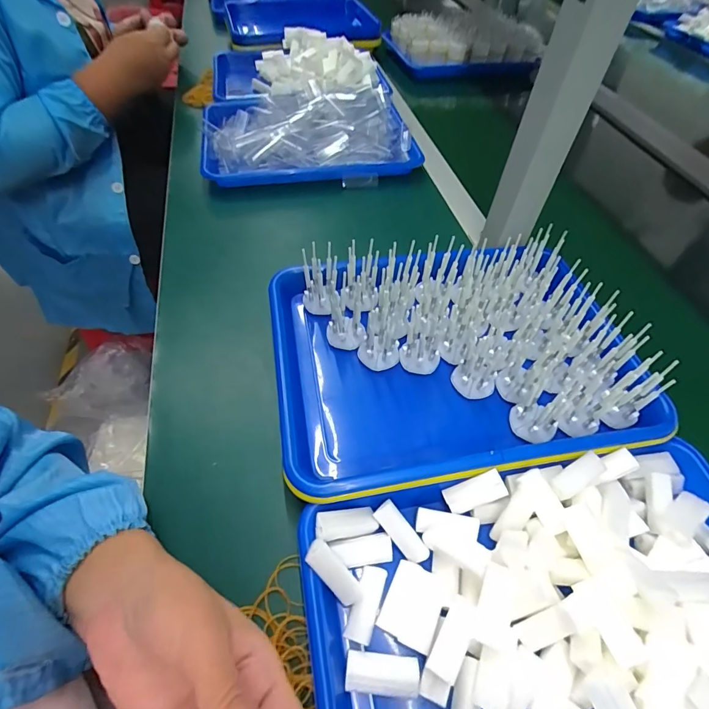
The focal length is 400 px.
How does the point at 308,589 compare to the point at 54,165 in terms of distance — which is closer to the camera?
the point at 308,589

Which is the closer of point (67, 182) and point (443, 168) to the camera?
point (67, 182)

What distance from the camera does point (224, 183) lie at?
1.962 ft

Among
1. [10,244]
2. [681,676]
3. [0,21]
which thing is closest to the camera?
[681,676]

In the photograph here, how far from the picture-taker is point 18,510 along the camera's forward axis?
260 mm

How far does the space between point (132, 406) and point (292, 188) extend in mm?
762

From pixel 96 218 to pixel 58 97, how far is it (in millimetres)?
206

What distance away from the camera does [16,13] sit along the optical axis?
0.68 m

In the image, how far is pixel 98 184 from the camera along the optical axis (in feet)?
2.54

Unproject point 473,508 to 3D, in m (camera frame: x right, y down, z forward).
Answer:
(0.091, 0.117, 0.308)

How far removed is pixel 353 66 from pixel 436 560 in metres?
0.84

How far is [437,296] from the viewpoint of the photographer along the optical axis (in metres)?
0.40

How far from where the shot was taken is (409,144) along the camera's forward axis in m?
0.65

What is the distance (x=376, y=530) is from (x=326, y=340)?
187mm

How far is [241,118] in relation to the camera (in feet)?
2.03

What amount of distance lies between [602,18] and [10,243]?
3.647ft

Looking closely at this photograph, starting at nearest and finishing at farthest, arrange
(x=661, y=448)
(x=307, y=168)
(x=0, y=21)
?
(x=661, y=448) < (x=307, y=168) < (x=0, y=21)

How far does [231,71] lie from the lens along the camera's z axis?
33.61 inches

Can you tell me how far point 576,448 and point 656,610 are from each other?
10.9cm

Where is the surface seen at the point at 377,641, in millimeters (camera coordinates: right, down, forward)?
(15, 191, 270)

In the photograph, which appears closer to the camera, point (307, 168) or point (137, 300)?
point (307, 168)

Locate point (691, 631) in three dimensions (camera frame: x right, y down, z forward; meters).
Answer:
(0.206, 0.169, 0.247)

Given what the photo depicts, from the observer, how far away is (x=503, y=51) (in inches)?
35.65
